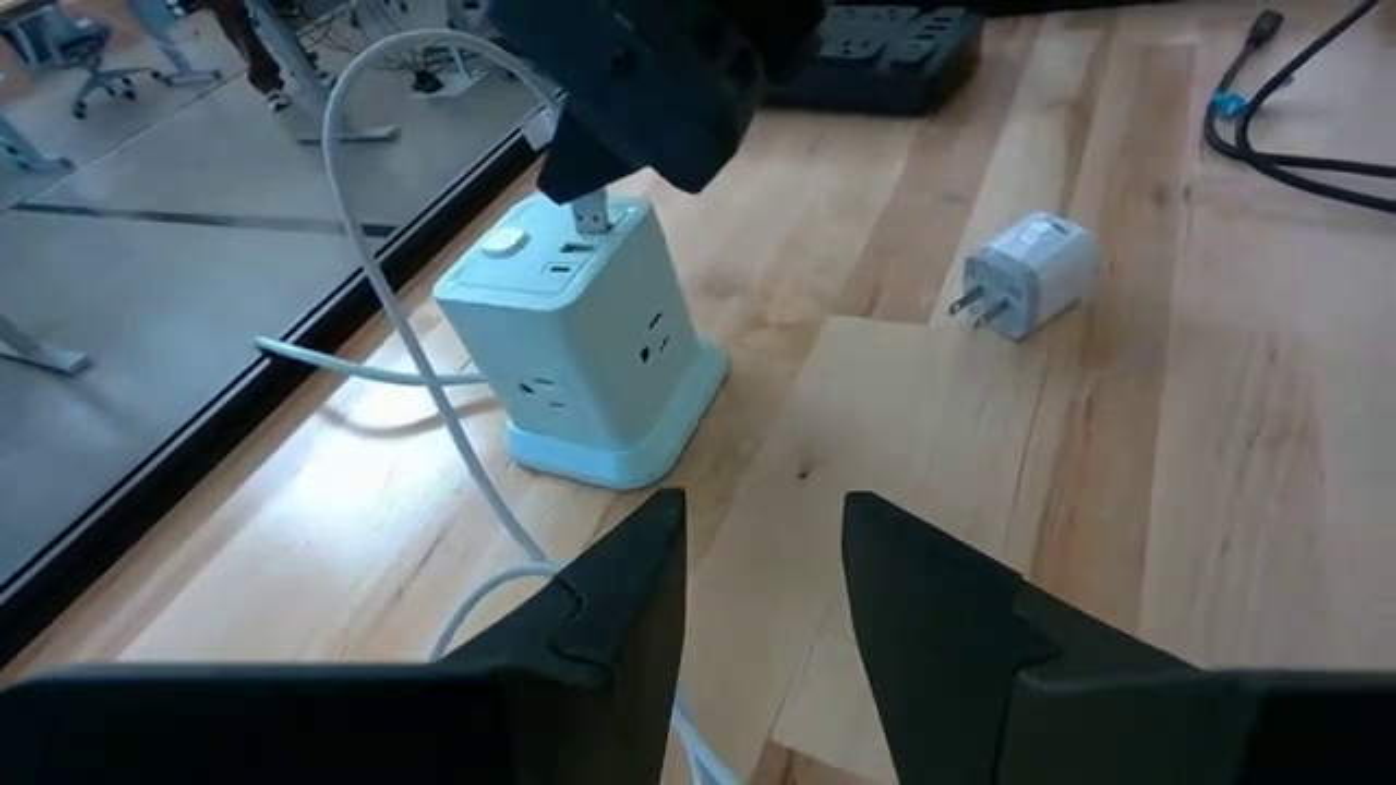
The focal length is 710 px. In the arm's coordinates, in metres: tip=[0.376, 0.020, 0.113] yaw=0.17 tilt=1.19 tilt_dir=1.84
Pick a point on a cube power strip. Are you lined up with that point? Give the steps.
Cube power strip: at (583, 332)
Spot straight below the gripper: below the image
Gap right in the image ~ -0.064 m
Gap up in the image ~ 0.128 m
Image right, in the arm's axes = (cos(yaw), sin(yaw)) = (cos(0.17), sin(0.17)) = (0.986, 0.169)
Image up, in the arm's axes = (-sin(yaw), cos(yaw)) = (-0.169, 0.986)
Move = gap right * image right + gap up * image up = -0.064 * (0.986, 0.169) + 0.128 * (-0.169, 0.986) = (-0.085, 0.115) m
Target = tip + move = (0.376, 0.020) + (-0.085, 0.115) = (0.291, 0.135) m
Distance to move = sqrt((-0.085)**2 + 0.115**2) = 0.143 m
Lined up (within 0.02 m)? 0.143 >= 0.02, so no
